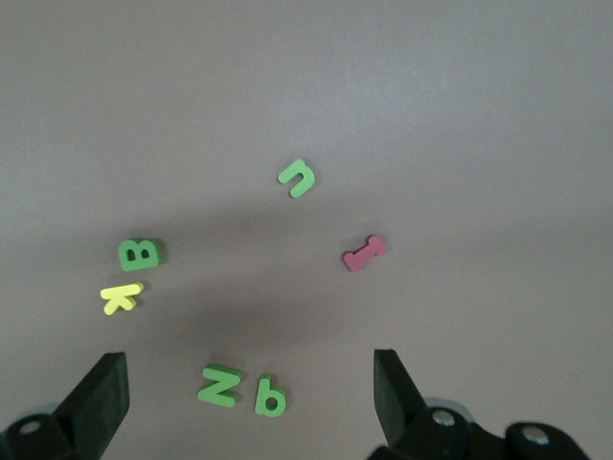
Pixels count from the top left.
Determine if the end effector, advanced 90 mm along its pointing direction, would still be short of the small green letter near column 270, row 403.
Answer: yes
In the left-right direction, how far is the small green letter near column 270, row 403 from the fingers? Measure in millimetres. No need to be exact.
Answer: right by 5 mm
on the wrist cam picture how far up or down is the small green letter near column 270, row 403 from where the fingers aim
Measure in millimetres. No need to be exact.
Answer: down by 129 mm
